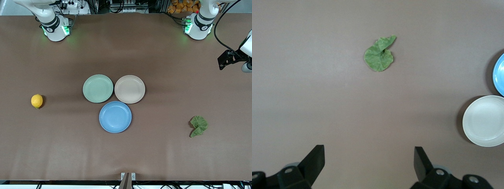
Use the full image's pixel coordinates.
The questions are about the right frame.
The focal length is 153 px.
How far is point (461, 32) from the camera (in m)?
0.55
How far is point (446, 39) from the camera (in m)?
0.56
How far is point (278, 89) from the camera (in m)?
0.62
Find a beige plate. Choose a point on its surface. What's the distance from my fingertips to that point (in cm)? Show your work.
Where the fingertips would meet: at (369, 154), depth ≈ 16.4 cm
Beige plate: at (484, 121), depth ≈ 58.0 cm
Forward = object depth - fingertip depth = 58.0 - 16.4 = 41.6 cm
Right of the fingertips ≈ 41.6 cm
Down from the fingertips ≈ 3.5 cm
Total distance = √(forward² + right² + down²) = √(41.6² + 41.6² + 3.5²) = 58.9 cm
